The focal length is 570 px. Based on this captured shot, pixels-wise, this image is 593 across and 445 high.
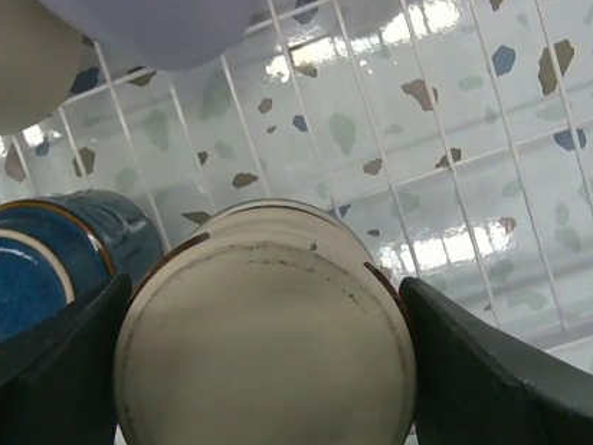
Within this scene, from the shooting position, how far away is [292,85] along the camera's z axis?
289 millimetres

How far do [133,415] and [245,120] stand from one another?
0.20 meters

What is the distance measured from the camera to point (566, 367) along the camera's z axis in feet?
0.29

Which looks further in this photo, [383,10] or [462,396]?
[383,10]

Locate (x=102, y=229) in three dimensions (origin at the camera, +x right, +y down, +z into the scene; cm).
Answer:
(-7.1, 0.3, 20.4)

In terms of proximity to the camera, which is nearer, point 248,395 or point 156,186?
point 248,395

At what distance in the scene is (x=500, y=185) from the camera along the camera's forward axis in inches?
11.45

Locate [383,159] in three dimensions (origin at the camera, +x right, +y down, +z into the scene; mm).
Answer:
(44, -32, 291)

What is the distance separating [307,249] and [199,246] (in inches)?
0.90

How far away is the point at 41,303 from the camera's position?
0.591 ft

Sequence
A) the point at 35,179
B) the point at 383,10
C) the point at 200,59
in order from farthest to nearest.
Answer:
the point at 35,179
the point at 383,10
the point at 200,59

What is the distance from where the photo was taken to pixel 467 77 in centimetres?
28.4

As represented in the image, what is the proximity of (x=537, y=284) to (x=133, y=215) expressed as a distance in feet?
0.68

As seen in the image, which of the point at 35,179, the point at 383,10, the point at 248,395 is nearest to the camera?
the point at 248,395

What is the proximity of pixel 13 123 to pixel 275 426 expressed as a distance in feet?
0.62

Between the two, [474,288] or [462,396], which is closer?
[462,396]

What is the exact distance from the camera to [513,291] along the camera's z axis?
29.8 cm

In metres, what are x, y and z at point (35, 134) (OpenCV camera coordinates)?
(-0.141, -0.047, 0.299)

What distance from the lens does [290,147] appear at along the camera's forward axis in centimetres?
29.3

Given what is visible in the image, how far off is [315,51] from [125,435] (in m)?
0.22

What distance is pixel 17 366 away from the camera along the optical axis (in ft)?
0.29

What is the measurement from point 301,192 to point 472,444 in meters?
0.21

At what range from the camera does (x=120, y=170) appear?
0.30 m
